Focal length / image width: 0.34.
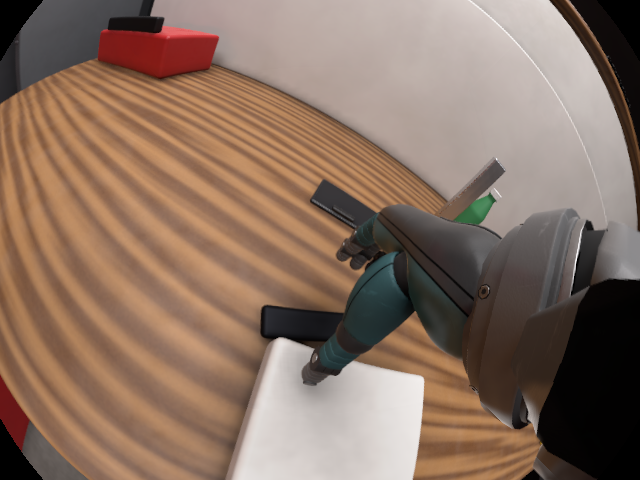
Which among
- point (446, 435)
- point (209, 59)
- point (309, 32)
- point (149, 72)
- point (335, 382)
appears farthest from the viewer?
point (209, 59)

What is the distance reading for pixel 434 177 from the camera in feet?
2.134

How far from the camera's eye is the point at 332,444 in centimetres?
12.2

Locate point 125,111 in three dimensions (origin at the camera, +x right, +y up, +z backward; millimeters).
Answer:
(-379, 251, -257)

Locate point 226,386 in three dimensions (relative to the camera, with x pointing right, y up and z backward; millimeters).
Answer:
(-79, -124, -146)

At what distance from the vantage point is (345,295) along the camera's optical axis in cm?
26.2

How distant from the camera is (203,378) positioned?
14.1 centimetres

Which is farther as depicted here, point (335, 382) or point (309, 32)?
point (309, 32)

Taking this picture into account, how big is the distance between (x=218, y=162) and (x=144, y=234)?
0.525 feet

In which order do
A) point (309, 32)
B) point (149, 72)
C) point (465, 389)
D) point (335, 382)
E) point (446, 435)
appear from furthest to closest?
point (309, 32) > point (149, 72) > point (465, 389) > point (446, 435) > point (335, 382)

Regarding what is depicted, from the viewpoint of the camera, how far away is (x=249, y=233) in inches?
9.85

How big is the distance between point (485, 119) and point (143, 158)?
2.703ft

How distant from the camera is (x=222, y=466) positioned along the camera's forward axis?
0.098 m

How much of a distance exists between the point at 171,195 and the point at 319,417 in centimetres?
28.1

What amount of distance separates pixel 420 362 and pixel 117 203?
437 mm

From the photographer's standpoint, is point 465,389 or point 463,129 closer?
point 465,389

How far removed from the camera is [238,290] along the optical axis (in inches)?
8.07

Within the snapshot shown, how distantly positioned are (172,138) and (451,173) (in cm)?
76.0

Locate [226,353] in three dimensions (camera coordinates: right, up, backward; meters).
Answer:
(-0.082, -0.100, -0.164)

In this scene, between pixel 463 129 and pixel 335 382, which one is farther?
pixel 463 129

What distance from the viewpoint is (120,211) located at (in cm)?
17.8

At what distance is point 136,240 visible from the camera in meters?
0.175

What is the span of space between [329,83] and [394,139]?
0.266 metres
